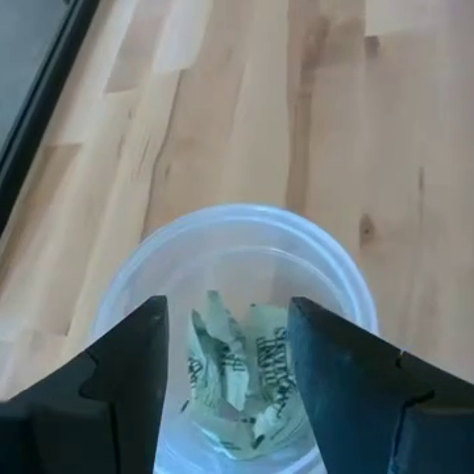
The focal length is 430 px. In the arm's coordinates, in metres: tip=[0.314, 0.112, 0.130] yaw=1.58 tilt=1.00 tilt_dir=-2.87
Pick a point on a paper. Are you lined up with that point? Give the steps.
Paper: at (246, 407)
Spot straight below the gripper: (308, 416)
Offset right in the picture ≈ -0.022 m
Offset up in the picture ≈ 0.000 m
Picture right, in the arm's axes = (cos(yaw), sin(yaw)) = (cos(1.58), sin(1.58)) = (-0.009, 1.000)
Picture up, in the arm's axes = (-sin(yaw), cos(yaw)) = (-1.000, -0.009)
Move = offset right · picture right + offset up · picture up = -0.022 · (-0.009, 1.000) + 0.000 · (-1.000, -0.009) = (0.000, -0.022) m
Goal = tip + move = (0.314, 0.112) + (0.000, -0.022) = (0.314, 0.090) m
Length of the move = √(0.000² + (-0.022)²) = 0.022 m
Lined up (within 0.02 m)? 0.022 ≥ 0.02, so no
